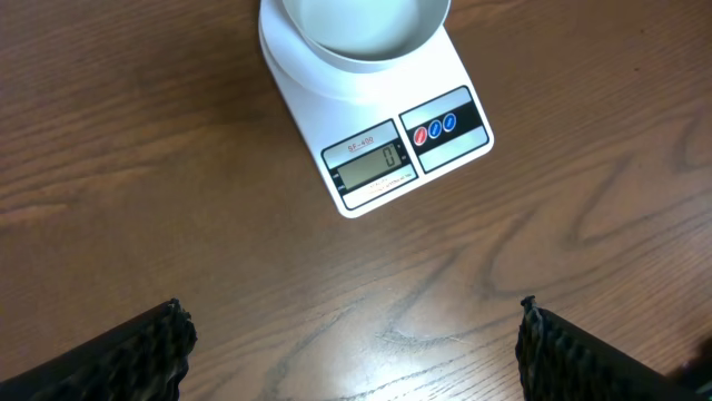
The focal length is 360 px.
> What's the camera depth reading for point (x=70, y=307)? I need it in millimetres. No need to be exact.
285 millimeters
> What depth would a depth sensor at the camera report for point (x=438, y=174)? I need it in millimetres. No need to be exact.
312 millimeters
> How far does the camera sit from point (x=482, y=67)? I need it in millimetres. No need to be exact.
340 millimeters
> So how far away from us is point (x=669, y=104) in this picture? I need it in millimetres. No need to be exact.
361 millimeters
